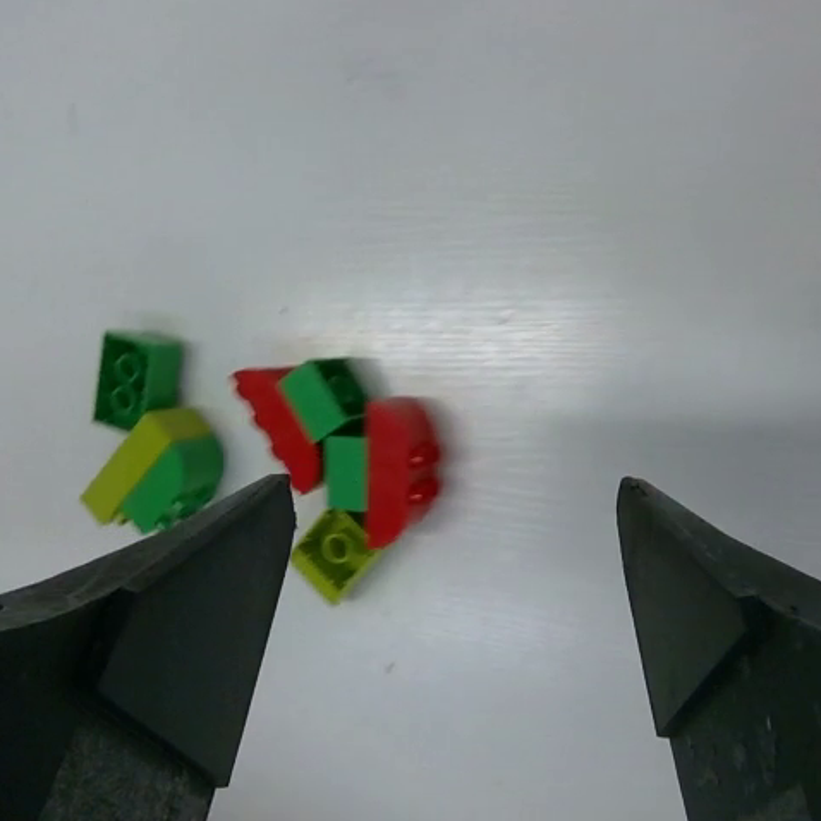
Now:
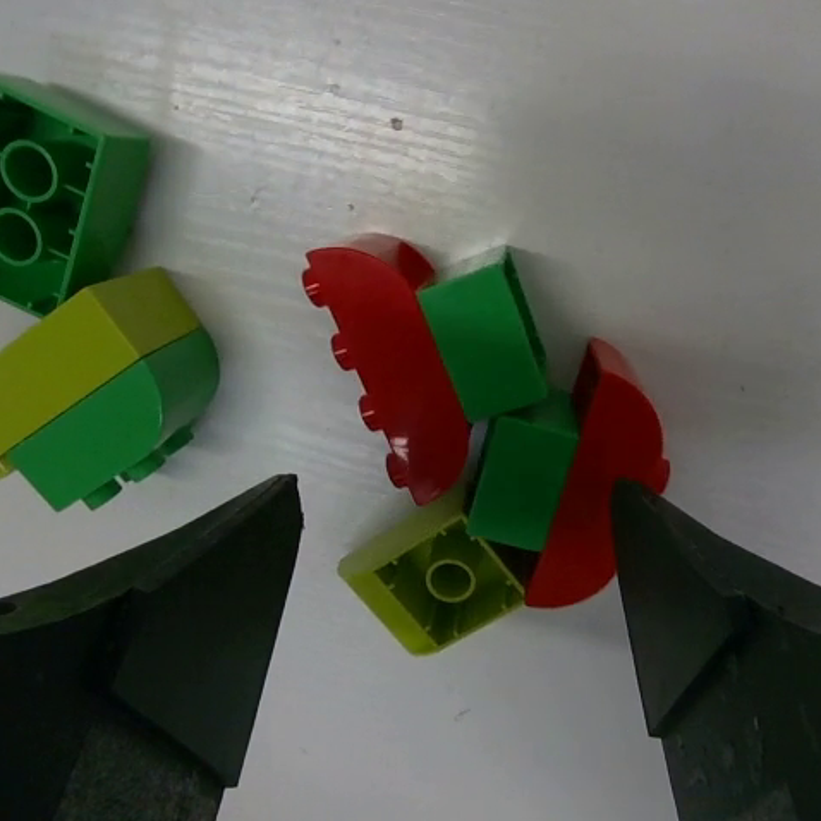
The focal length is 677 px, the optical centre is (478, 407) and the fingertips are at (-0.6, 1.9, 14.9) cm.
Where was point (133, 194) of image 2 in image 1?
[173, 372]
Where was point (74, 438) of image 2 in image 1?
[147, 493]
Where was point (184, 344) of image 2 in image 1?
[199, 439]
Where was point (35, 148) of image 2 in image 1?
[129, 358]
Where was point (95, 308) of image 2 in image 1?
[150, 421]
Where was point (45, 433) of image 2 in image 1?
[134, 493]
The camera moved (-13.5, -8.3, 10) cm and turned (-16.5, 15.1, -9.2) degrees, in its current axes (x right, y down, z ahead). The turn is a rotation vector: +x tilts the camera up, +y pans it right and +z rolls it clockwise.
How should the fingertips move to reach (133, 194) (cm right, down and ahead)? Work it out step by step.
Match in image 1: (173, 372)
Lens distortion: small
With the camera's turn undone = (173, 372) rotated by (16.5, -15.1, 9.2) degrees = (-84, 60)
Disparity in x = -84 - 133 = -217 px
Pixels from centre = -84 - 478 = -562 px
Depth = (focal length * move right - pixels from centre * move ahead) / disparity = (677 * (-13.5) - (-562) * 10) / (-217) = (-9139.5 - (-5620)) / (-217) = -3519.5 / (-217) = 16.2 cm
Right of the camera ≈ -8.4 cm
Down from the camera ≈ -5.2 cm
Offset = (right, down, depth) - fingertips = (-8.4, -5.2, 16.2) - (-0.6, 1.9, 14.9) = (-7.8, -7.1, 1.3) cm
Is that point where the fingertips would close? no
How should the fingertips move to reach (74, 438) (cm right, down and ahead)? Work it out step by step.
Match in image 1: (147, 493)
Lens distortion: small
With the camera's turn undone = (147, 493) rotated by (16.5, -15.1, 9.2) degrees = (-118, 211)
Disparity in y = 211 - 438 = -227 px
Pixels from centre = 211 - 407 = -196 px
Depth = (focal length * move down - pixels from centre * move ahead) / disparity = (677 * (-8.3) - (-196) * 10) / (-227) = (-5619.1 - (-1960)) / (-227) = -3659.1 / (-227) = 16.1 cm
Right of the camera = (x - centre x) * depth / focal length = (74 - 478) * 16.1 / 677 = -9.6 cm
Down from the camera = (y - centre y) * depth / focal length = (438 - 407) * 16.1 / 677 = 0.7 cm
Offset = (right, down, depth) - fingertips = (-9.6, 0.7, 16.1) - (-0.6, 1.9, 14.9) = (-9.0, -1.2, 1.2) cm
Is that point where the fingertips would close? no
